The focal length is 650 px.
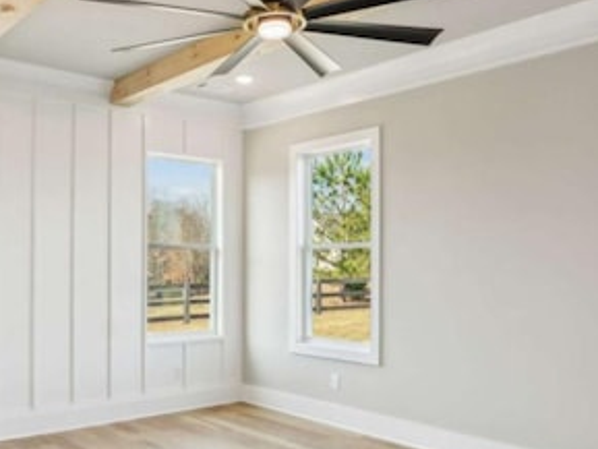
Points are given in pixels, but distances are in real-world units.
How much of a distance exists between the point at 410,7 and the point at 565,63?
104cm

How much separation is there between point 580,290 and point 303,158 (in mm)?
2667

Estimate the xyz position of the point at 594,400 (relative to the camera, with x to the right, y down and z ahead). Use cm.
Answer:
(171, 104, 391)

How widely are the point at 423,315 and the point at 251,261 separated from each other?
1984 millimetres

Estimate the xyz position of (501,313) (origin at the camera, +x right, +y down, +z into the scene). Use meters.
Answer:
(1.31, 0.60, 4.37)

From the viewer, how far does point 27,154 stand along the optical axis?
485 centimetres

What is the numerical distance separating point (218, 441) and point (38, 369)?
151cm

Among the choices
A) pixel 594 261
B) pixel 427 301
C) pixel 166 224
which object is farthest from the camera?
pixel 166 224

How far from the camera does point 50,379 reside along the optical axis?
4.84 m

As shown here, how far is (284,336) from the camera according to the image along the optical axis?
5838 mm

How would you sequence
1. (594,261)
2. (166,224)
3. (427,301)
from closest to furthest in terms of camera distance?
(594,261) < (427,301) < (166,224)

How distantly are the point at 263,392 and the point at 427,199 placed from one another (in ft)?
7.92

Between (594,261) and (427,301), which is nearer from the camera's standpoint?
(594,261)

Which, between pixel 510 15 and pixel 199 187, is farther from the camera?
pixel 199 187

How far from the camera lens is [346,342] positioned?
5488mm

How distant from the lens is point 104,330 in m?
5.20

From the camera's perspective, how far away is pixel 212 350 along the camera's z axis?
598 cm

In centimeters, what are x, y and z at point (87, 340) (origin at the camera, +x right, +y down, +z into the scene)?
(-174, 96, 509)

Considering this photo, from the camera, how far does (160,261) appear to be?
5.74 meters

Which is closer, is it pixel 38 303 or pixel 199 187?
pixel 38 303

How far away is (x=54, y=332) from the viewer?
16.1ft

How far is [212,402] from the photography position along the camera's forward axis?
5.91 meters

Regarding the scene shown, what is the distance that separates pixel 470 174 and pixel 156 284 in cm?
280
